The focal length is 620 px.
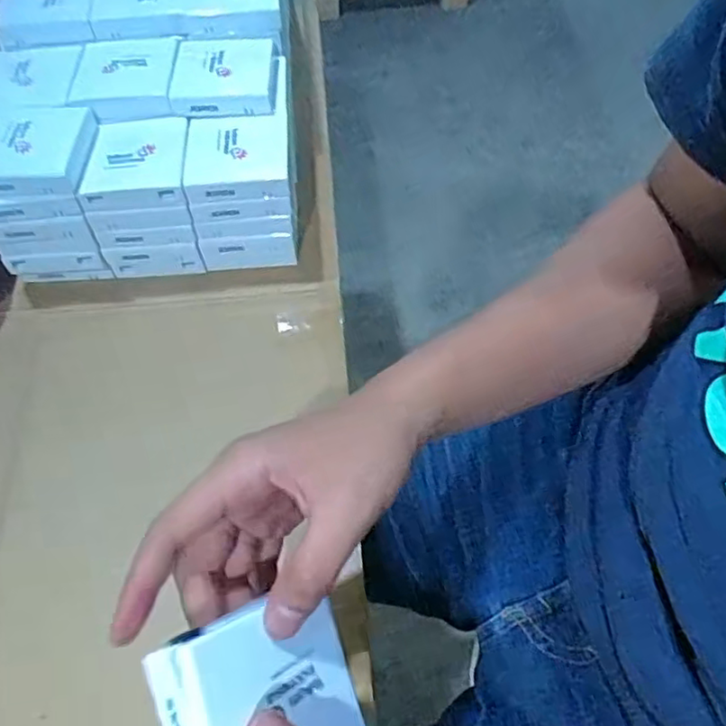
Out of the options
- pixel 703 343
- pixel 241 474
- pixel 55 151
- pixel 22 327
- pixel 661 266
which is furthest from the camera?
pixel 22 327

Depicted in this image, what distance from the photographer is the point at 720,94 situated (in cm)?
31.5

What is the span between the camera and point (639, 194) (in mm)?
410

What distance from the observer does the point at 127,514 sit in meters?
0.568

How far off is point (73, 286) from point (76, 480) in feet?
0.578

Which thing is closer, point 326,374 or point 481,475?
point 481,475

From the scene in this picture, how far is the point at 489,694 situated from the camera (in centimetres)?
39.1

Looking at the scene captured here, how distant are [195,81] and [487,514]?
0.423 metres

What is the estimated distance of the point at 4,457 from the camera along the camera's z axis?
55.1cm

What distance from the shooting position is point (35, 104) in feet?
1.684

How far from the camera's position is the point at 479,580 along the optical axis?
1.366ft

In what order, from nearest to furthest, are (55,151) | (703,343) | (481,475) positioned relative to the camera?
(703,343) < (481,475) < (55,151)

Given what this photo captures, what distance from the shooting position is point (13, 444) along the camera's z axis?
1.813 feet

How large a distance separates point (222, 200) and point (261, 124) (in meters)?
0.083

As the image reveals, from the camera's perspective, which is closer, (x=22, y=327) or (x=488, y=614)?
(x=488, y=614)

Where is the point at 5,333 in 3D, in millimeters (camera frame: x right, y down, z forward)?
(-315, -26, 551)

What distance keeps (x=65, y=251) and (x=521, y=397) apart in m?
0.409

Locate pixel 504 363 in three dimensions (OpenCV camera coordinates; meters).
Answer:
(0.080, 0.000, 0.351)

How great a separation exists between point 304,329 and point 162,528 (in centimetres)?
31.1

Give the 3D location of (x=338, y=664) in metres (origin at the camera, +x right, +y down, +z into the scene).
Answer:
(-0.012, 0.141, 0.292)

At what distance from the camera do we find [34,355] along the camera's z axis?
554 millimetres

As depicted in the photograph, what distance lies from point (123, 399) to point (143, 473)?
7.0 cm

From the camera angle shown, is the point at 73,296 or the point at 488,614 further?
the point at 73,296
